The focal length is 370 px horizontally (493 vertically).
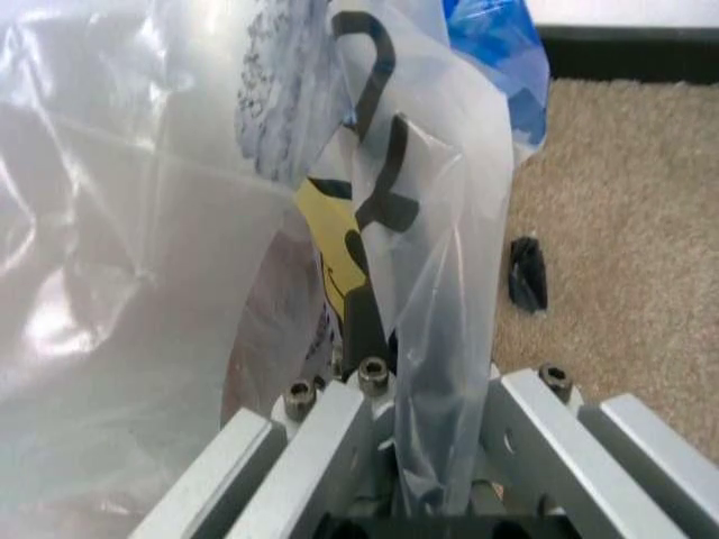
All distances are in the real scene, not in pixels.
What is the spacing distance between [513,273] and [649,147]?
172 millimetres

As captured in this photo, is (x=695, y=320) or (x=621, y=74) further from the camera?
(x=621, y=74)

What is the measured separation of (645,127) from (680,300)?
0.14 m

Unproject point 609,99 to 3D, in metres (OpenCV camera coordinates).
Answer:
(0.268, -0.137, 0.379)

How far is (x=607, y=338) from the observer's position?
327 mm

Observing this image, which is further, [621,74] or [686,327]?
[621,74]

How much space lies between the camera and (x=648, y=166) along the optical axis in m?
0.36

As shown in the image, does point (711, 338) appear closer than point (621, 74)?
Yes

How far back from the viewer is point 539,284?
34.4 centimetres

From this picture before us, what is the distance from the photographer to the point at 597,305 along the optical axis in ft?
1.10

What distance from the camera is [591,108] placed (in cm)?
38.0

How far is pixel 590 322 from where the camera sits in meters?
0.33

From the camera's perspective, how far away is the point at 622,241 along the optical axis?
0.34 metres

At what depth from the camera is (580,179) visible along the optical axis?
0.37 m

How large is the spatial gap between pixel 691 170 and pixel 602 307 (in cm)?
13.9

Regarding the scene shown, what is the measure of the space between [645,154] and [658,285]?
4.06 inches

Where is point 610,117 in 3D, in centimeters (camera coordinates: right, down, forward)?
(26.6, -12.1, 37.5)

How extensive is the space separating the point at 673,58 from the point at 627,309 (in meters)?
0.19

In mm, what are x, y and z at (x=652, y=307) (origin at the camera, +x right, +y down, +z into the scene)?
(270, 23, 326)

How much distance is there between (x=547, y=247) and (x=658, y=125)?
0.15 meters

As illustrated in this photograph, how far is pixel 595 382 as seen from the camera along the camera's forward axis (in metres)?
0.32
